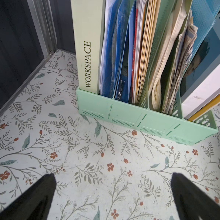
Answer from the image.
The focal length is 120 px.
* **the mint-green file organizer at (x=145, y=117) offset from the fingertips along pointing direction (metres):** 0.185
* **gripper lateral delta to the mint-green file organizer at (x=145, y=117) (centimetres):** right 7.9
